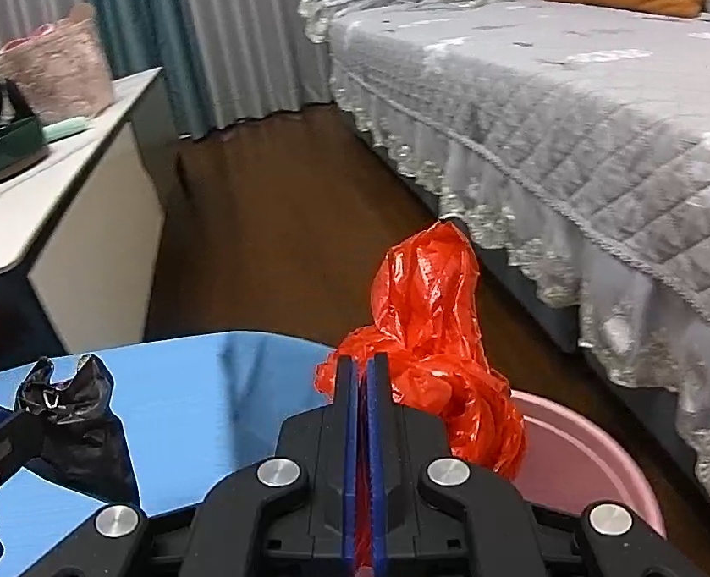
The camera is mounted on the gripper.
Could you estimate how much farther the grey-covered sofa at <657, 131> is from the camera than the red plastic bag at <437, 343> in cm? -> 19.4
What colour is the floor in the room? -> The floor is dark brown.
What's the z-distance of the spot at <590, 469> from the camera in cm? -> 29.4
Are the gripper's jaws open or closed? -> closed
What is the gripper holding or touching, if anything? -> a red plastic bag
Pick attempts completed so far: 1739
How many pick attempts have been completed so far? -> 1739 pick attempts have been completed so far.
